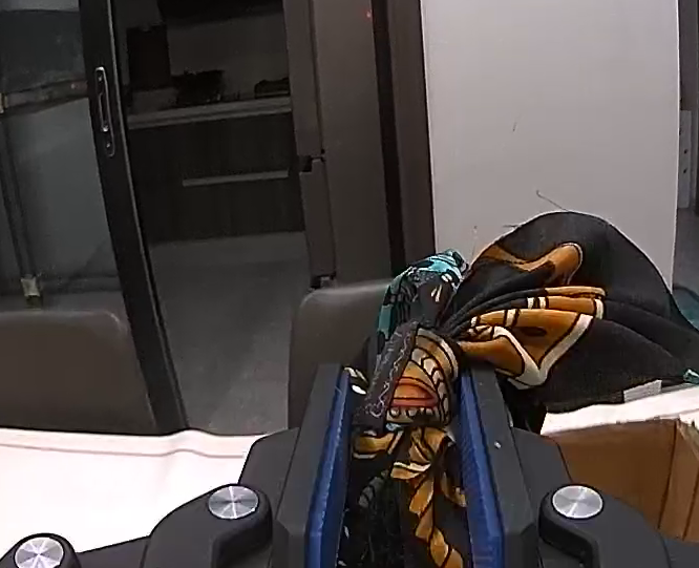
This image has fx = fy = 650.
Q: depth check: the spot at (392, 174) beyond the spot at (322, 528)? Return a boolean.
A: True
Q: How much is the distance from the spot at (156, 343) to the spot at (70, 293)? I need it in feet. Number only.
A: 0.9
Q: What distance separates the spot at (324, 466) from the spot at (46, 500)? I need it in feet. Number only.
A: 1.9
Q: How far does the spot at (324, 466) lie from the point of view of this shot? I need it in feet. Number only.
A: 0.3
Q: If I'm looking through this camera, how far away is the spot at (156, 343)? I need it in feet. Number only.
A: 5.4
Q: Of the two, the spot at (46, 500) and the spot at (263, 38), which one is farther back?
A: spot at (263, 38)
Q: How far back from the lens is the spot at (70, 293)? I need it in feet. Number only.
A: 5.4
